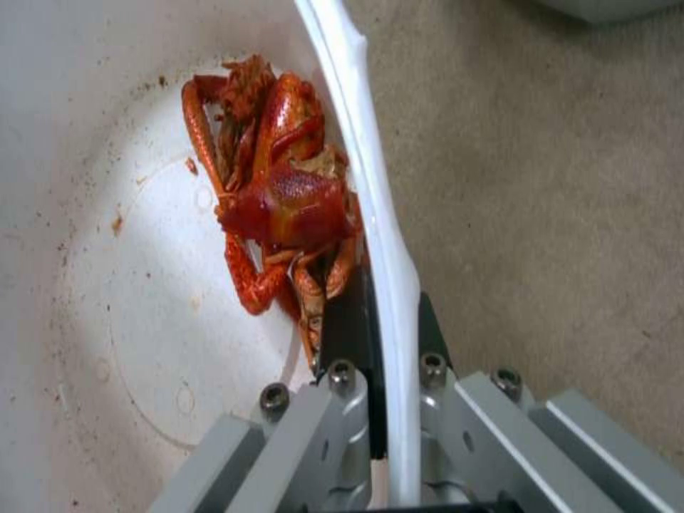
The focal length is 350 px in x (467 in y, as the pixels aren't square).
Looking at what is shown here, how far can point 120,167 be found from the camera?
202 mm

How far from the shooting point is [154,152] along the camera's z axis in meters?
0.201

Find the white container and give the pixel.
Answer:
(374, 185)

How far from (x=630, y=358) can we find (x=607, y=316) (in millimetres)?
59

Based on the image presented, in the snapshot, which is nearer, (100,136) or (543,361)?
(100,136)

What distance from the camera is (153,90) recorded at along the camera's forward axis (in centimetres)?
19.5

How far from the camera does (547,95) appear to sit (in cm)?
59.3

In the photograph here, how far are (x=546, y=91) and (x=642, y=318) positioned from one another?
0.318m

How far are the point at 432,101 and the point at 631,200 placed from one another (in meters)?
0.352

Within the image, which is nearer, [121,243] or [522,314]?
[121,243]

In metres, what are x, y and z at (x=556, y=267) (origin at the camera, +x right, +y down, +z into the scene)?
(0.374, 0.012, 0.601)

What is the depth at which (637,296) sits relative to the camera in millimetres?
556

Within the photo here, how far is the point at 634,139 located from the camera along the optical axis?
1.792ft

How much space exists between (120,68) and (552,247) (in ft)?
2.109

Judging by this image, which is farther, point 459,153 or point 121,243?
point 459,153

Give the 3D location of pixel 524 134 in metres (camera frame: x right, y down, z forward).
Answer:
(0.324, -0.164, 0.611)

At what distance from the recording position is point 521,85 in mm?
610

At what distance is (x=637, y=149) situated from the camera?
0.545 metres
